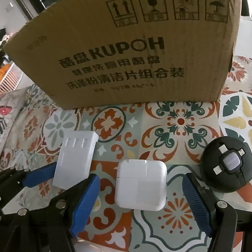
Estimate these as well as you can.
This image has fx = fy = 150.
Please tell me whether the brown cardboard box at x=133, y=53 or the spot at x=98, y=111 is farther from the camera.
the spot at x=98, y=111

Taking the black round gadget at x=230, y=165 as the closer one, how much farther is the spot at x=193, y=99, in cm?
6.5 cm

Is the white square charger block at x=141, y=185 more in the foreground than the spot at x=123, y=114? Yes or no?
yes

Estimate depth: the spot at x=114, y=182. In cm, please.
14.9 cm

